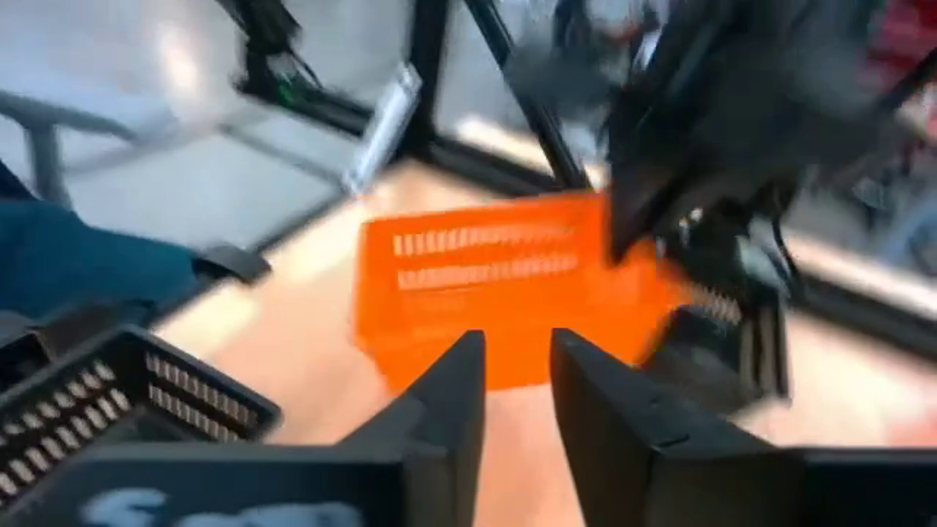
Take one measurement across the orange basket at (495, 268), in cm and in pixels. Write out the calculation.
Real size ≈ 10.0 cm
Edge pixels: (505, 202), (530, 384)
Apparent size = √((530 - 505)² + (384 - 202)²) = 184 px
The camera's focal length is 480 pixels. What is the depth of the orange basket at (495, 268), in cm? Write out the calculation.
Distance from the camera = focal length × real size / apparent size = 480 × 10.0 / 184 = 26.1 cm
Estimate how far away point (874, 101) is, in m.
0.168
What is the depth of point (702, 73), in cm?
19.0
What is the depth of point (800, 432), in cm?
34.0
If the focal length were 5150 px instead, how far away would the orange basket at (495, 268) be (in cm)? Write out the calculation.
Distance from the camera = focal length × real size / apparent size = 5150 × 10.0 / 184 = 279.9 cm
